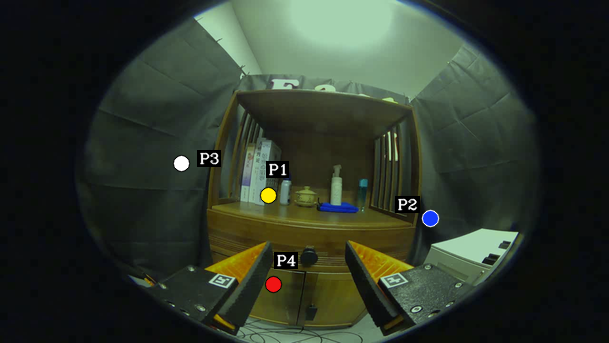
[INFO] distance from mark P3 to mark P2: 70 in
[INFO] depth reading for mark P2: 35 in
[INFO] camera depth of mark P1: 22 in
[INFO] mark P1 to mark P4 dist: 14 in
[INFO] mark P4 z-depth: 12 in
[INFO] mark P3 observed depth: 28 in
